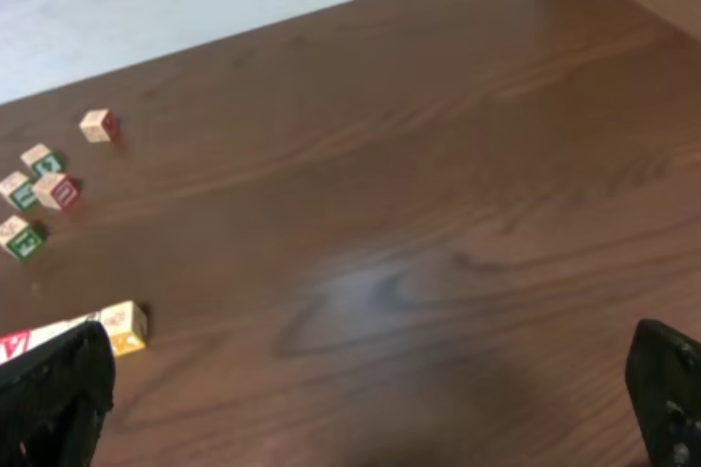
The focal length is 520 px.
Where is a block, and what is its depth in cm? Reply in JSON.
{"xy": [15, 235], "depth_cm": 53.2}
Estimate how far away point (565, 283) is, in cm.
42.9
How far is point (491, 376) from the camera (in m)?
0.386
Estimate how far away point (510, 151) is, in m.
0.548
